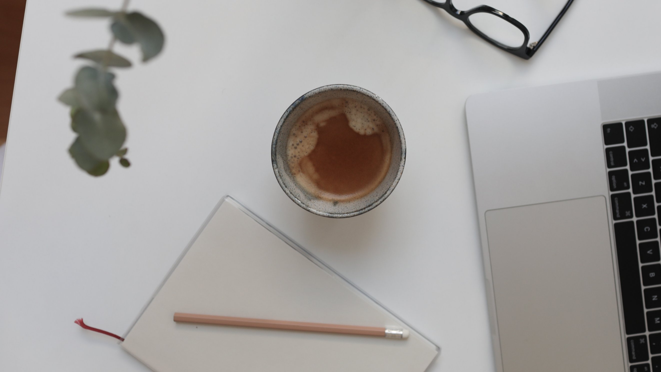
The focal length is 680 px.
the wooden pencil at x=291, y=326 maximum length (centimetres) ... 19.3
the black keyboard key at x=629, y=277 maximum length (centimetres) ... 9.0
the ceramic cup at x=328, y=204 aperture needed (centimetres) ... 10.2
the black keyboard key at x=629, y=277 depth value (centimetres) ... 55.1
